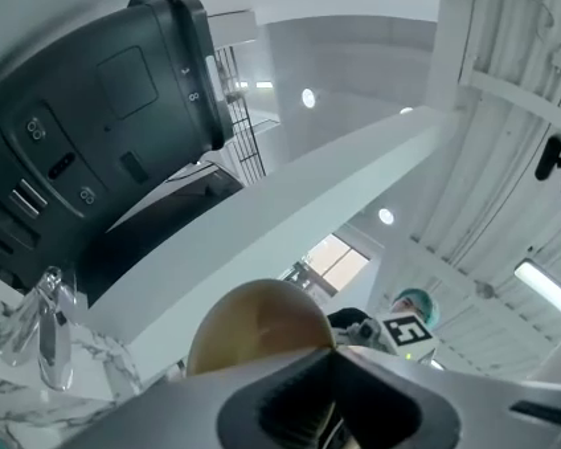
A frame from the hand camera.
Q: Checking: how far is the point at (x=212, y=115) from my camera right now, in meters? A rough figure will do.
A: 0.6 metres
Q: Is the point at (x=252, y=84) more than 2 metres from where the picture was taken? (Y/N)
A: Y
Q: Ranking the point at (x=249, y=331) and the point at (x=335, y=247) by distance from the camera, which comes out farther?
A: the point at (x=335, y=247)
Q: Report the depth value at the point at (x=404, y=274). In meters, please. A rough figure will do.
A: 2.5 metres
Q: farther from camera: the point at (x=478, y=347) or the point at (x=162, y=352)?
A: the point at (x=478, y=347)
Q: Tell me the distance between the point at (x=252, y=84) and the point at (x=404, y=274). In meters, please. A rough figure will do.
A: 5.7 metres
